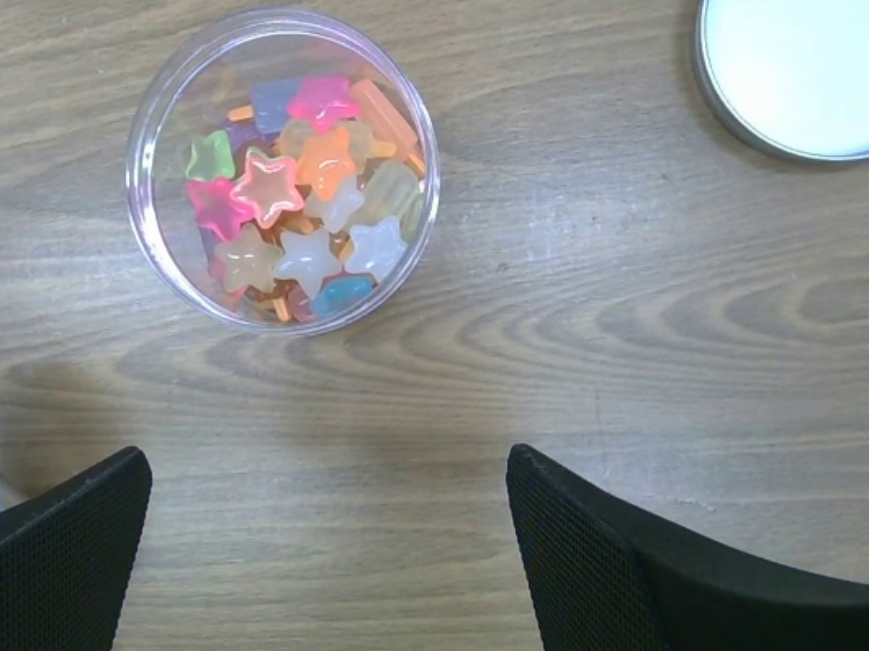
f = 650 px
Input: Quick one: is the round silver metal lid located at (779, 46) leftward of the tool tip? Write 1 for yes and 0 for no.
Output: 0
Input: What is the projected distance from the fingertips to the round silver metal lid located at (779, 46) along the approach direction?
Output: 12.7 centimeters
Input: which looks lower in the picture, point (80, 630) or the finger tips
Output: point (80, 630)
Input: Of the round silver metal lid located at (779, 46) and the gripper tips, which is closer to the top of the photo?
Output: the round silver metal lid located at (779, 46)
